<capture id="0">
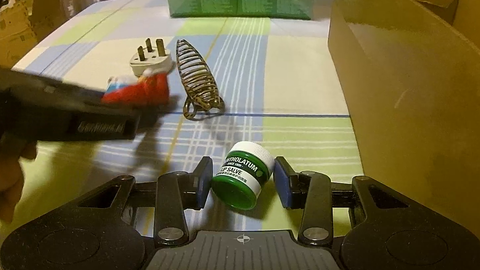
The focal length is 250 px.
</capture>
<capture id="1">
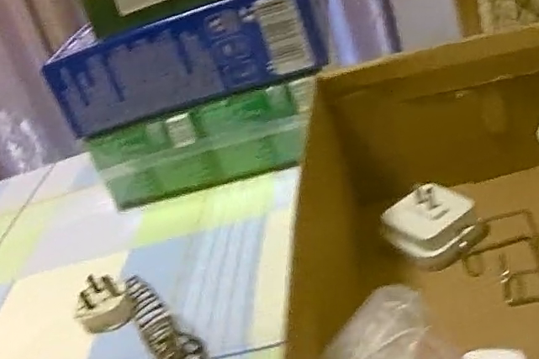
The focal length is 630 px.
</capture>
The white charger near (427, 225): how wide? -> About 6.6 cm.
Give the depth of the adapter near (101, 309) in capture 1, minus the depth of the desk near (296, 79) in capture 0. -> 23.1 cm.
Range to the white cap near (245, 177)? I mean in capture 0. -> About 12.2 cm.
